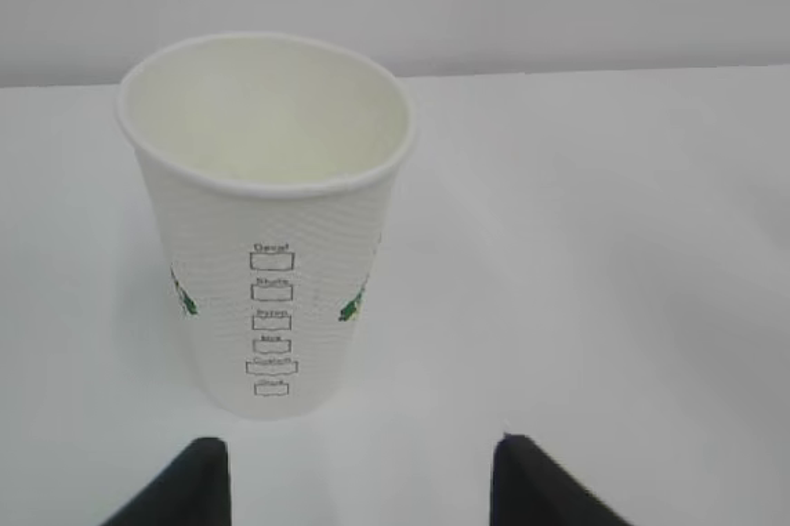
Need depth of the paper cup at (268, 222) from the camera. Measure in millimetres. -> 174
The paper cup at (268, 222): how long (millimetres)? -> 116
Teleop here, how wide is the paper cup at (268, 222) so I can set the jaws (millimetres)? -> 72
